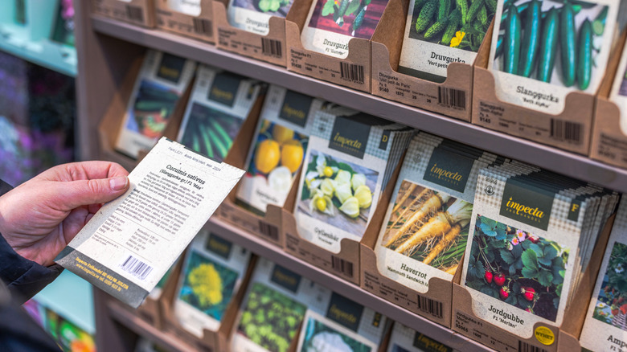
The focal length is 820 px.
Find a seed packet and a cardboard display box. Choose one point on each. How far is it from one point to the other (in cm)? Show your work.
Seed packet: pixel (526, 246), depth ≈ 69.8 cm
Cardboard display box: pixel (399, 291), depth ≈ 75.7 cm
Gap in the image plane ≈ 11.3 cm
Depth gap = 75.7 - 69.8 = 5.9 cm
Total distance = √(gap in the image plane² + depth gap²) = √(11.3² + 5.9²) = 12.7 cm
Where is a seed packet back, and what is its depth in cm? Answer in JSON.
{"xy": [149, 221], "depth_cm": 71.2}
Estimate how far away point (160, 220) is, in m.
0.707
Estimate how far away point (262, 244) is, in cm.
85.6
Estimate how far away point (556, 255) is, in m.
0.685
